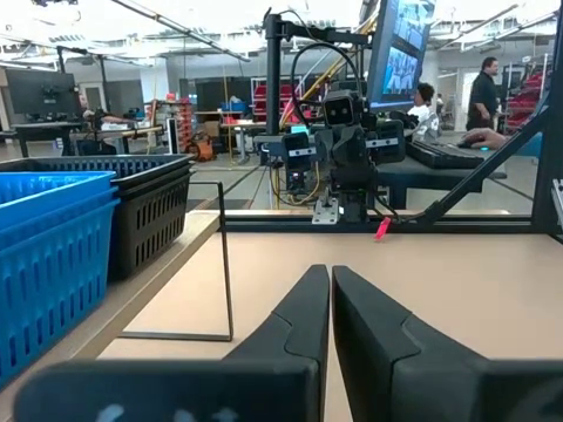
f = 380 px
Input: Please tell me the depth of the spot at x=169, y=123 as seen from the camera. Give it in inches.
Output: 175.3 inches.
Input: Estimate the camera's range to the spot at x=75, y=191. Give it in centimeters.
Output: 20.6 centimeters.
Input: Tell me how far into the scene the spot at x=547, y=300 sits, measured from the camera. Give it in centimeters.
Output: 46.8 centimeters.
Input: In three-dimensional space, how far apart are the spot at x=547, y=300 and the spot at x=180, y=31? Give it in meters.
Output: 4.900 meters.
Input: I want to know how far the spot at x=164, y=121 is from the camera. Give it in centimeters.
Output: 453.3 centimeters.
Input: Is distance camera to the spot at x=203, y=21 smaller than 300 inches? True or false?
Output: True.
